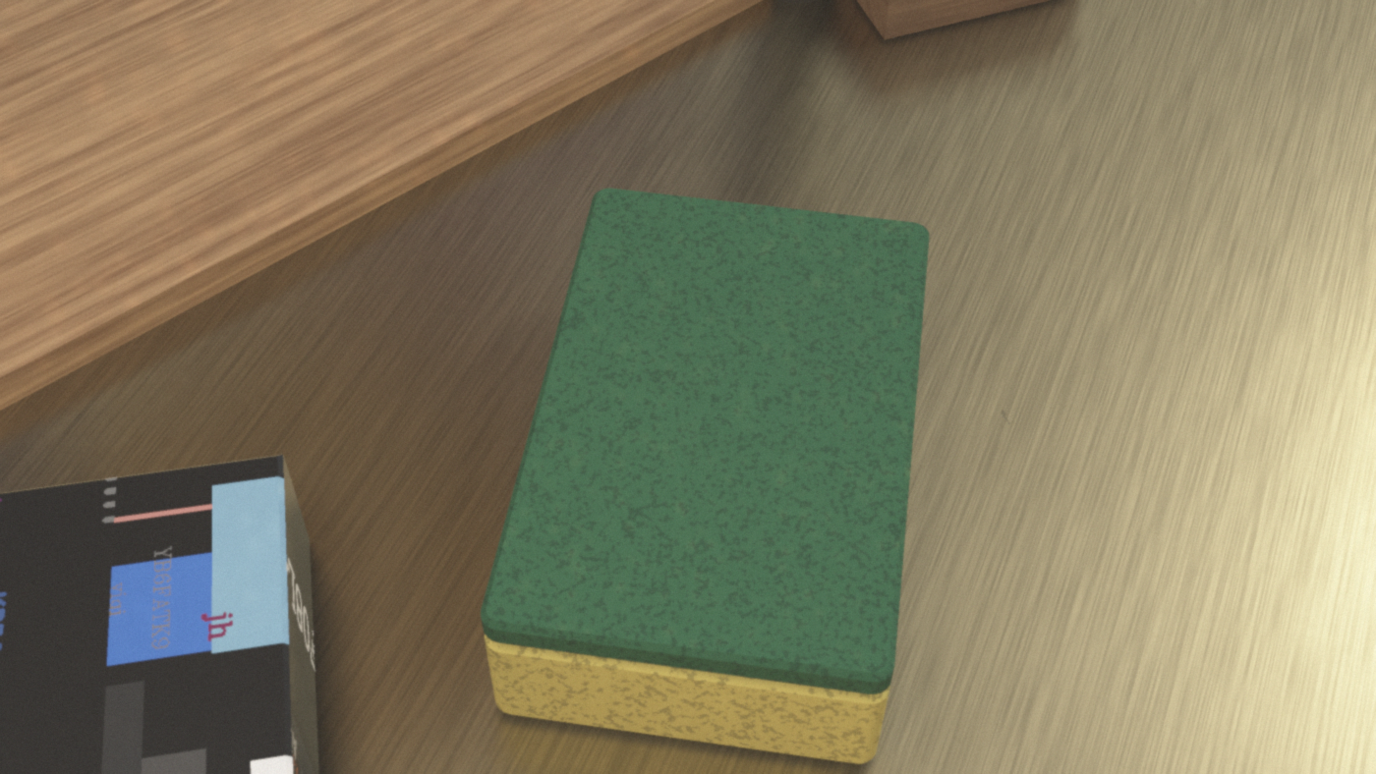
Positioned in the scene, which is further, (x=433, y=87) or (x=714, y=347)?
(x=433, y=87)

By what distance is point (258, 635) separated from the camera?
25.4 cm

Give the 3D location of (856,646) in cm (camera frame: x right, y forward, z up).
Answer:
(2.6, 25.0, -4.0)

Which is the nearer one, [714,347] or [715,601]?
[715,601]

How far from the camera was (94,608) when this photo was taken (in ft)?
0.84

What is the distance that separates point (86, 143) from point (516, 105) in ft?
0.31

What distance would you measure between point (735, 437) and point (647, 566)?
30 millimetres

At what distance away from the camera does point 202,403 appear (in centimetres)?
31.9

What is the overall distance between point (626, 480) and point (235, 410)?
9.3cm

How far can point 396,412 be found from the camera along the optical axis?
318 millimetres

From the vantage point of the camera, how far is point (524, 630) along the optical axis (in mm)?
252

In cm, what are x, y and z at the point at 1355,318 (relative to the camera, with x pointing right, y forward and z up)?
(13.8, 33.5, 1.4)

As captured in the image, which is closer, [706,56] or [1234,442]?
[1234,442]

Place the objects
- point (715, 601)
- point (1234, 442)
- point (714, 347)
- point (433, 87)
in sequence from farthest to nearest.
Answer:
point (433, 87) > point (1234, 442) > point (714, 347) > point (715, 601)

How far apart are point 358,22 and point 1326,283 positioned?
0.23 meters

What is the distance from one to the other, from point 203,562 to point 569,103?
0.16 m

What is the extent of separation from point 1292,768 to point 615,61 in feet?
0.69

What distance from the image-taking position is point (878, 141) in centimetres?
36.8

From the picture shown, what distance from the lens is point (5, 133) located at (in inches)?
14.02

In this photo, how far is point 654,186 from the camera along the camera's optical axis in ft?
1.18

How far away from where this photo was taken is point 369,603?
0.951 ft

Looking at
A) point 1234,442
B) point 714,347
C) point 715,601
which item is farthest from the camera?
point 1234,442

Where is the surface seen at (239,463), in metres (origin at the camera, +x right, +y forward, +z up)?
(-0.076, 0.275, -0.013)
